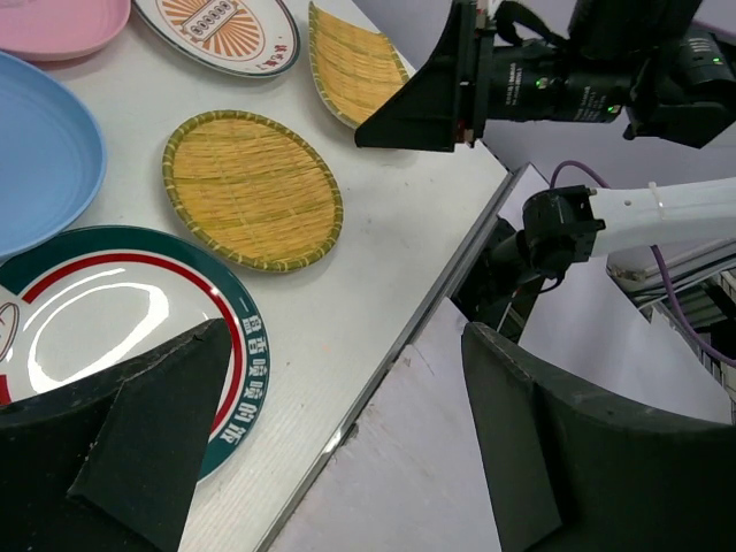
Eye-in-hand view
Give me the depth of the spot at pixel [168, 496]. The depth is 105 mm.
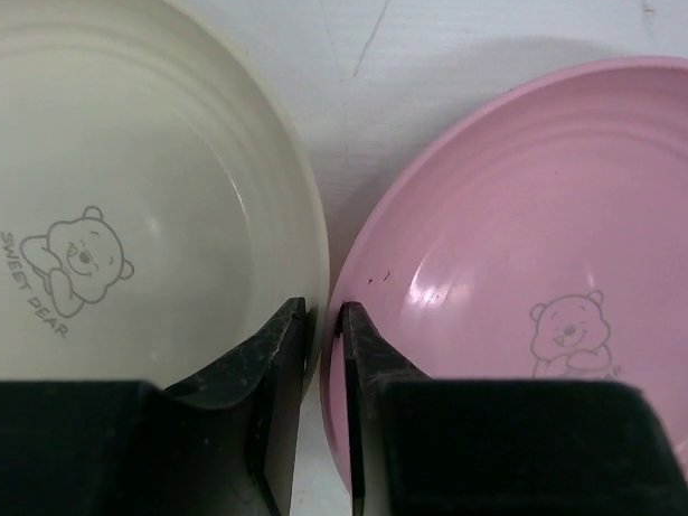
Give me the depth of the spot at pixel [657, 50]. The depth is 174 mm.
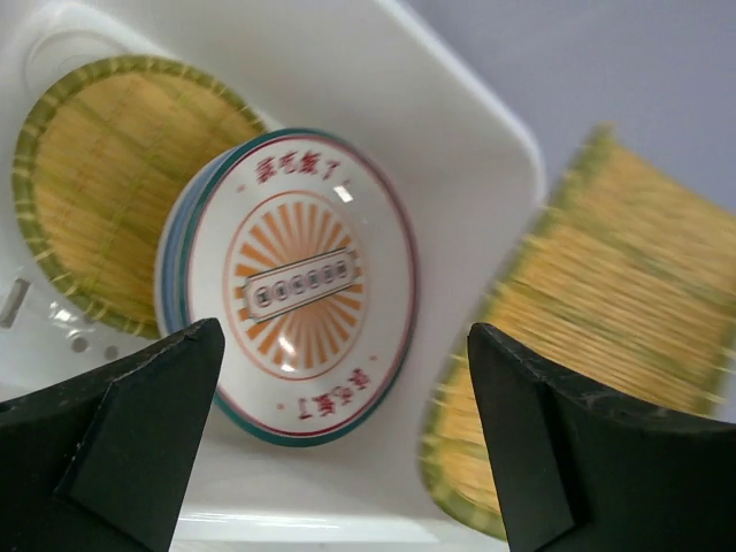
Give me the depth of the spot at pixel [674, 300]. The depth is 240 mm.
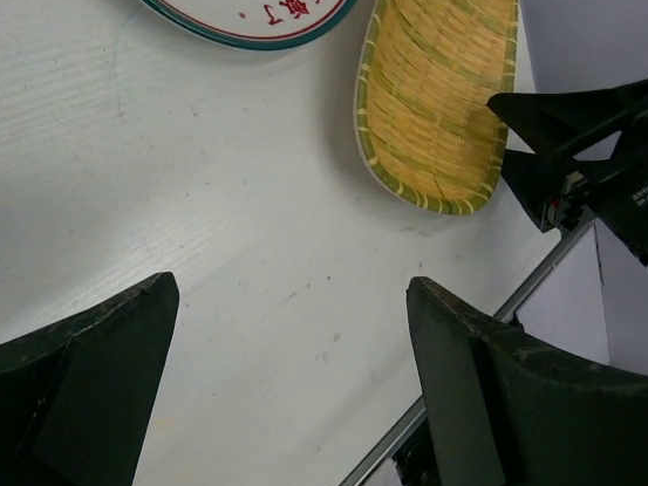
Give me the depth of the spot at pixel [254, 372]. The depth is 288 mm.
